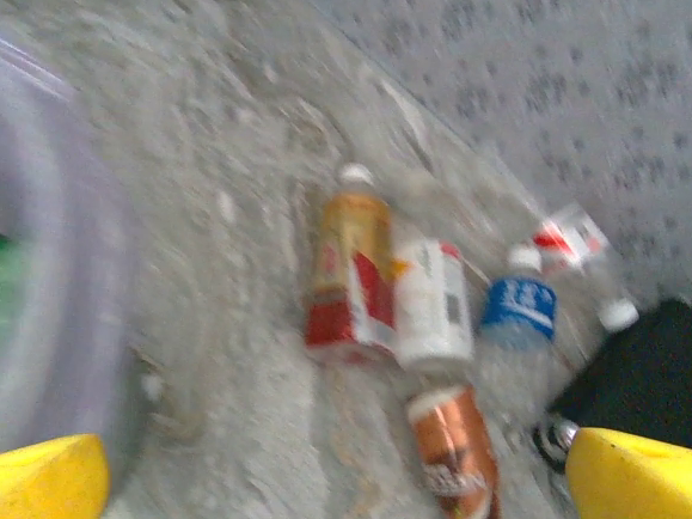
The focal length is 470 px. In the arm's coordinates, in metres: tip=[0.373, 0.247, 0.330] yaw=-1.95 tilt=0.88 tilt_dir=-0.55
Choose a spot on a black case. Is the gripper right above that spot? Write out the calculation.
Black case: at (655, 373)
Where the gripper would land: (259, 481)
Error right in the image ~ 0.332 m
Error up in the image ~ 0.081 m
Image right, in the arm's axes = (cos(yaw), sin(yaw)) = (cos(-1.95), sin(-1.95)) = (-0.370, -0.929)
Image up, in the arm's axes = (-sin(yaw), cos(yaw)) = (0.929, -0.370)
Move = error right * image right + error up * image up = 0.332 * (-0.370, -0.929) + 0.081 * (0.929, -0.370) = (-0.048, -0.338) m
New position = tip + move = (0.373, 0.247) + (-0.048, -0.338) = (0.325, -0.091) m
Length of the move = sqrt((-0.048)**2 + (-0.338)**2) = 0.341 m
Lined up (within 0.02 m)? 0.341 >= 0.02, so no
